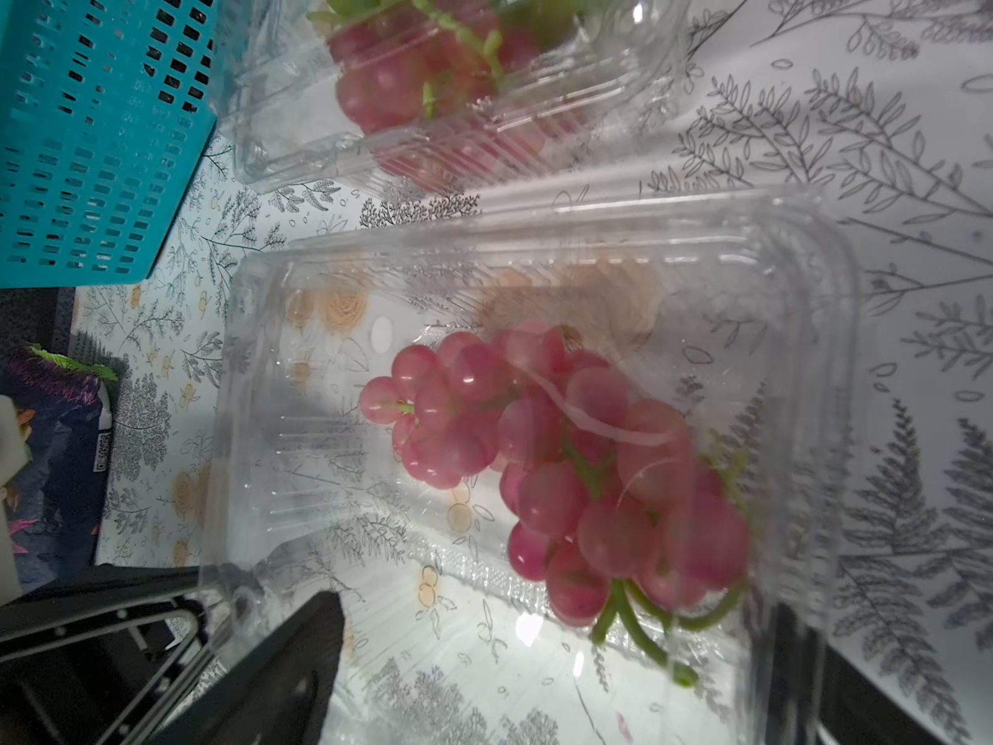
> If you cut the photo in half but wanted to keep the part of the container @ column 705, row 288, which half would you keep, left or right?
Right
> If we cropped this photo down to only its left half, would the part of the basket @ column 72, row 115 still be in it?
Yes
> Would a small pan to the right move the container @ column 705, row 288 closer to the edge of the picture?
No
